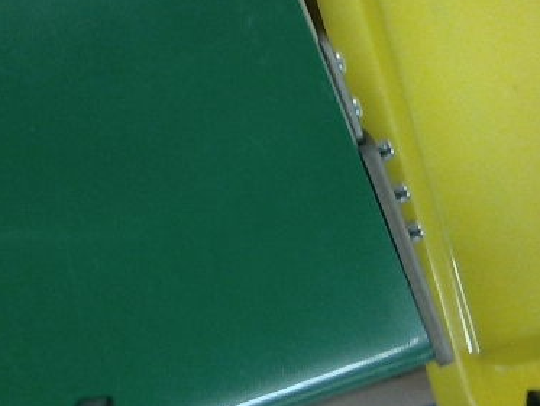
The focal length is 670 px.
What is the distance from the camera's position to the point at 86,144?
0.203m

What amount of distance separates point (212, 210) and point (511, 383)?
0.534 ft

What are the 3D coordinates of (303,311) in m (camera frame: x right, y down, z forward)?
(0.011, 0.034, 0.218)

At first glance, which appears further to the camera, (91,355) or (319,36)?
(91,355)

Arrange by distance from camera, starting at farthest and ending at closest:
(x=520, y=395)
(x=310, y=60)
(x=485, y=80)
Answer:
(x=520, y=395) → (x=485, y=80) → (x=310, y=60)

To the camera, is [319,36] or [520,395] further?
[520,395]

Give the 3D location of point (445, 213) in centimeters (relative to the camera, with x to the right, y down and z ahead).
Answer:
(7.3, 0.4, 28.1)

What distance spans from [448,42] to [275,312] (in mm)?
127

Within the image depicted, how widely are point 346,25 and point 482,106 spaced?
0.073 meters

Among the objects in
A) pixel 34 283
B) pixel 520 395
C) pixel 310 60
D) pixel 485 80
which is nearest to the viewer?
pixel 310 60

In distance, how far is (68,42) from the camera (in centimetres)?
19.5

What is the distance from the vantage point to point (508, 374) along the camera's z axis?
0.956 ft

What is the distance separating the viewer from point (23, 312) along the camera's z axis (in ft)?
0.717

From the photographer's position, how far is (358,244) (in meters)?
0.211

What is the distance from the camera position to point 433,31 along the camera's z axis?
10.24 inches

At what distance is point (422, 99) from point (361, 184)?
79 millimetres

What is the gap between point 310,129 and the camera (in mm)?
201

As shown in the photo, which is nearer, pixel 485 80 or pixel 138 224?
pixel 138 224

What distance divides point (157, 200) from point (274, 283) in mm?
45

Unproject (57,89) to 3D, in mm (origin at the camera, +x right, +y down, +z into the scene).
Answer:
(-63, -34, 199)

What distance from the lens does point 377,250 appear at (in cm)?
21.2

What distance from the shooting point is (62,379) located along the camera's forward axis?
225mm
